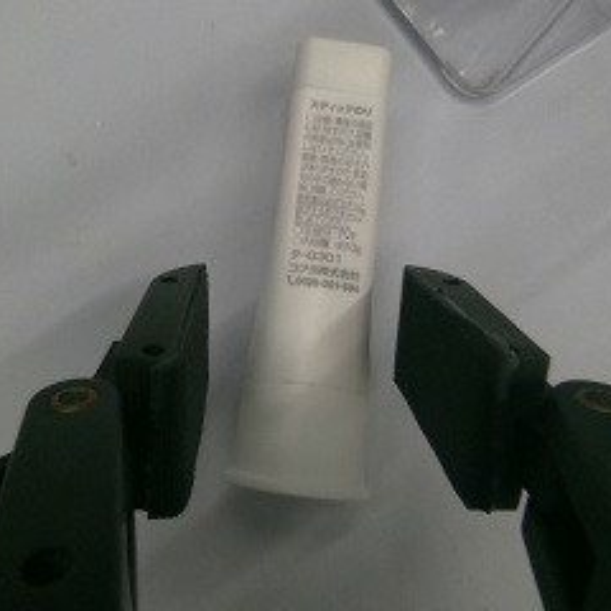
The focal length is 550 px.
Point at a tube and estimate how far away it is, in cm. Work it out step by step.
Location: (314, 255)
Edges: (297, 495), (321, 40)
Apparent span = √((321 − 297)² + (495 − 40)²) = 456 px
Real span ≈ 8.6 cm
Depth = focal length × real span ÷ apparent span = 550 × 8.6 ÷ 456 = 10.4 cm
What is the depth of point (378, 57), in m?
0.108
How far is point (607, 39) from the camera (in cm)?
13.7
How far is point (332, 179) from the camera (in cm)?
10.3
